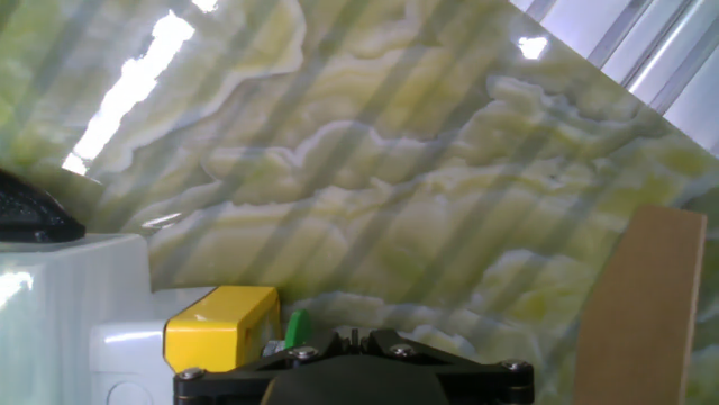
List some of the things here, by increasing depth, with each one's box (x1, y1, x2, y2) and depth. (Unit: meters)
yellow box: [164, 286, 281, 372], 0.212 m
brown cardboard piece: [573, 206, 707, 405], 0.222 m
green plastic object: [285, 309, 312, 349], 0.237 m
black plastic object: [0, 170, 85, 243], 0.257 m

